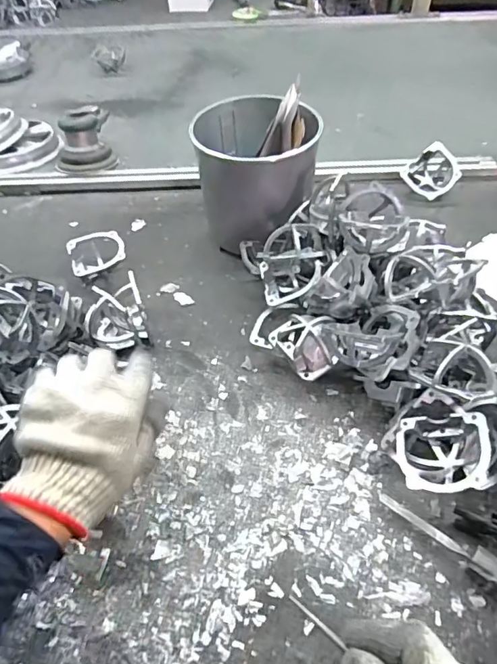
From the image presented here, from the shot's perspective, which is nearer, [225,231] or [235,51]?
[225,231]

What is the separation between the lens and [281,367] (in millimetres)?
614

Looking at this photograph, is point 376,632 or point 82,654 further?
point 82,654

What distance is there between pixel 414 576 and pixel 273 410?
223 mm

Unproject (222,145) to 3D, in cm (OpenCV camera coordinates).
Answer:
(-4.0, -29.2, 76.1)

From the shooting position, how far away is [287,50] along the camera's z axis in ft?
4.403

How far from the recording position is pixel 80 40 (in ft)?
4.828

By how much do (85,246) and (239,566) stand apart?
51.3 cm

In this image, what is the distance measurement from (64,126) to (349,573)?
877 mm

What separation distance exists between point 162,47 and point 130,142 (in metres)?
0.528

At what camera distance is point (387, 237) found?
0.618 m

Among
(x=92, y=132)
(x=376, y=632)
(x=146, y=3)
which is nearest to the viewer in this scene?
(x=376, y=632)

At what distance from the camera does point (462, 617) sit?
417mm

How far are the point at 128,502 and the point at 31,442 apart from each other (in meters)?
0.144

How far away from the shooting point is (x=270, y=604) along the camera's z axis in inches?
16.91

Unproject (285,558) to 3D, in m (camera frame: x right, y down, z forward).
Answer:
(0.036, 0.217, 0.455)

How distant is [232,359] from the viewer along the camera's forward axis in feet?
2.043

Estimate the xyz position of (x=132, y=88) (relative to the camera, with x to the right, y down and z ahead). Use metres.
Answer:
(-0.295, -0.618, 1.240)

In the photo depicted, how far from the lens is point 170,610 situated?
42.9 centimetres

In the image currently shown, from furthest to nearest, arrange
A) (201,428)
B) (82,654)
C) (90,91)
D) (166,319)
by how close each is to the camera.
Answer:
(90,91) → (166,319) → (201,428) → (82,654)

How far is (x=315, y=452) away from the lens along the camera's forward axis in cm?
52.8

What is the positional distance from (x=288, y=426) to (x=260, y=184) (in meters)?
0.329

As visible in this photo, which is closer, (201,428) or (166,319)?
(201,428)
